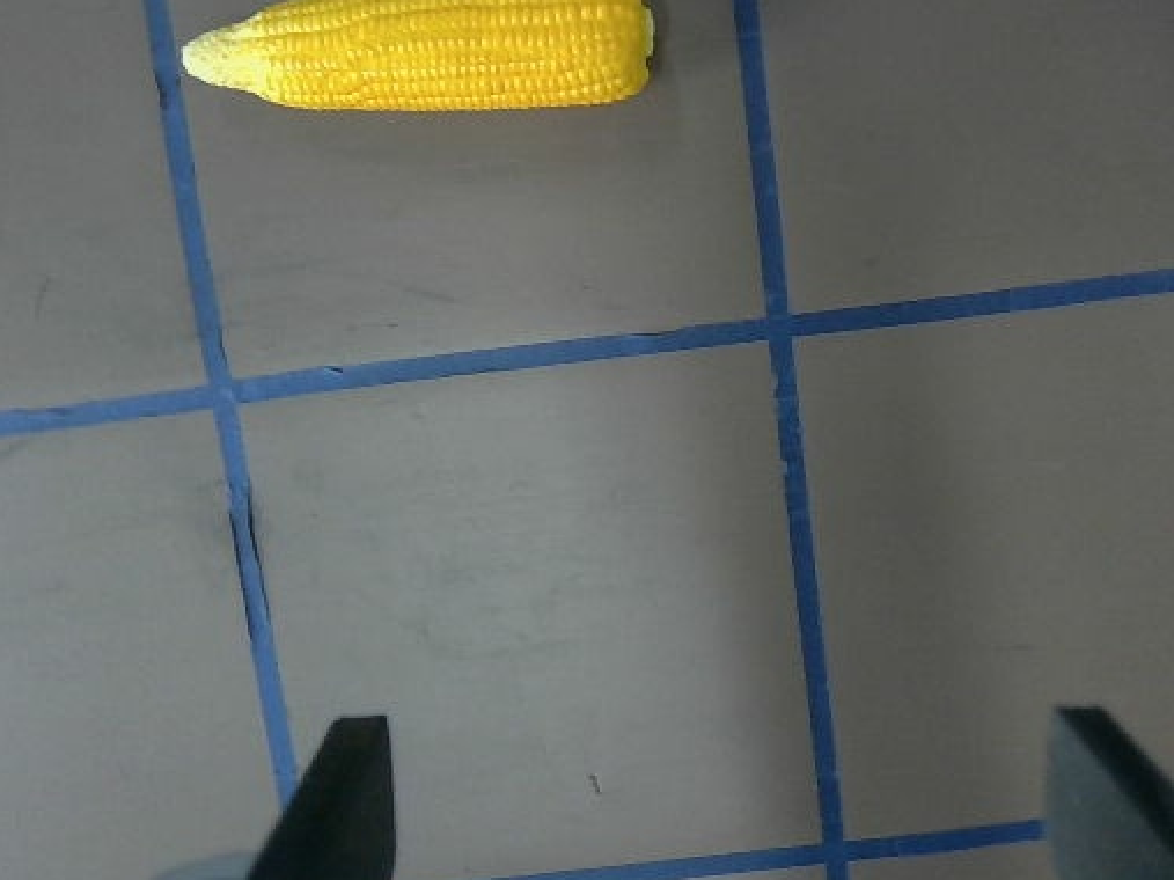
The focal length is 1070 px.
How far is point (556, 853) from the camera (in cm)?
48.2
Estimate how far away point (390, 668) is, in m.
0.473
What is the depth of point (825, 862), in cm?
48.1
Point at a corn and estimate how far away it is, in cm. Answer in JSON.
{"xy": [424, 40], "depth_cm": 39.8}
